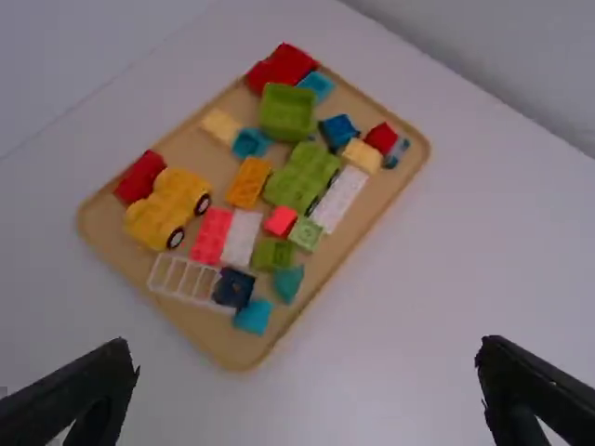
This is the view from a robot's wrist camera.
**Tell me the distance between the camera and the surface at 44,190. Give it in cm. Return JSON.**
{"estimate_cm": 41.4}

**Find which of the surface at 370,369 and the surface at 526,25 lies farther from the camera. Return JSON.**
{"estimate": "surface at 526,25"}

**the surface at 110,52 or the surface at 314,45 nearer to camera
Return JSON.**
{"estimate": "surface at 110,52"}

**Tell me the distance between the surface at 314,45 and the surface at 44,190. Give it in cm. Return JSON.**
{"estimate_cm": 40.9}

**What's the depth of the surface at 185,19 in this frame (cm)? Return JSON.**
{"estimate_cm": 52.0}

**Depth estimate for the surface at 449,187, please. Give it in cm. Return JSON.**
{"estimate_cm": 46.8}

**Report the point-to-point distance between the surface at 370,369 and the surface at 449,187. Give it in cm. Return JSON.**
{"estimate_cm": 25.0}

